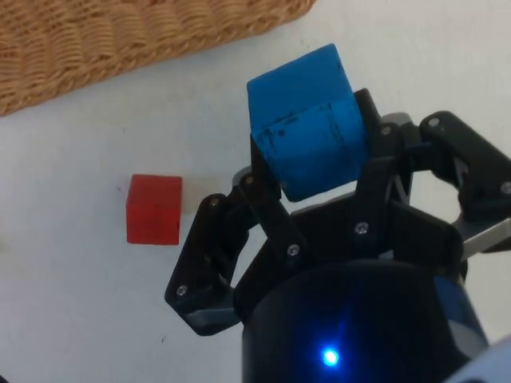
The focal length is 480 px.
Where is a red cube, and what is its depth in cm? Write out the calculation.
Position in the image: (153, 203)
Opposite edges: (152, 243), (155, 175)
Size in the image = √((155 − 152)² + (243 − 175)²) = 68 px
Actual size ≈ 6.6 cm
Depth = focal length × actual size ÷ size in the image = 480 × 6.6 ÷ 68 = 46.6 cm
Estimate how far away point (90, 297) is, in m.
0.58
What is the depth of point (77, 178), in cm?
47.4
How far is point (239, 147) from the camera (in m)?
0.47
